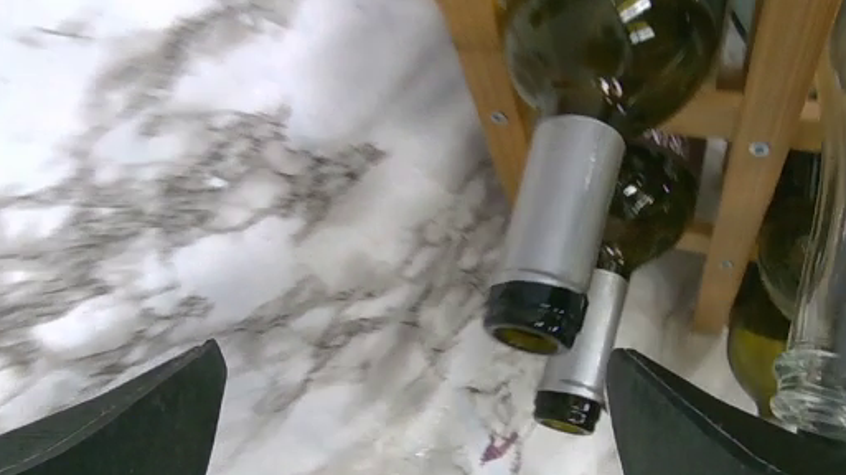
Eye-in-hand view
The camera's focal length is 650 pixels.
Operator: Looking at this frame, how far are the fingertips from the wine bottle at (x=615, y=0) (centimeters)? Digits only.
Robot: 13
